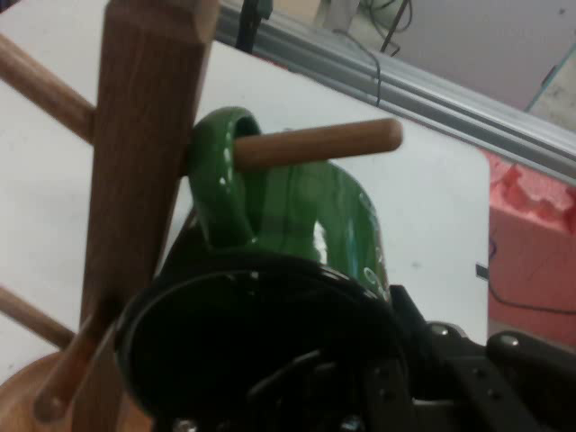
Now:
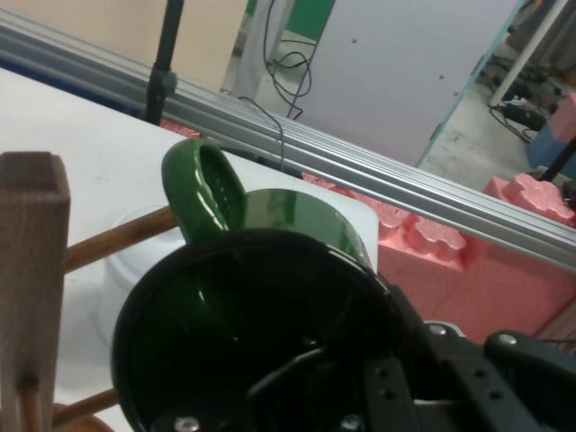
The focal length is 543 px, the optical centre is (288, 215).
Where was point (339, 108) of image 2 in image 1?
[441, 46]
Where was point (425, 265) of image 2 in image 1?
[525, 225]
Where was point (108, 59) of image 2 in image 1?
out of view
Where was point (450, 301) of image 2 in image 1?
[549, 265]
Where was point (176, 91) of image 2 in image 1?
[269, 21]
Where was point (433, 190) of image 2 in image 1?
[546, 139]
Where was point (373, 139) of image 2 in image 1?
[477, 83]
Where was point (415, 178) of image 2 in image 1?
[526, 124]
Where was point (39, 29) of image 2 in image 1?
out of view
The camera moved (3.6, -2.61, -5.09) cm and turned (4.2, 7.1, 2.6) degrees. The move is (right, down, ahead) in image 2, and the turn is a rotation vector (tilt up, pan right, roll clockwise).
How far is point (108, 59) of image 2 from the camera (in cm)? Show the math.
In image 1: out of view, so can't triangulate
Depth by eye ≈ 89.5 cm
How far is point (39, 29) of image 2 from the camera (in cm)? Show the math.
In image 1: out of view, so can't triangulate
Depth by eye ≈ 88.6 cm
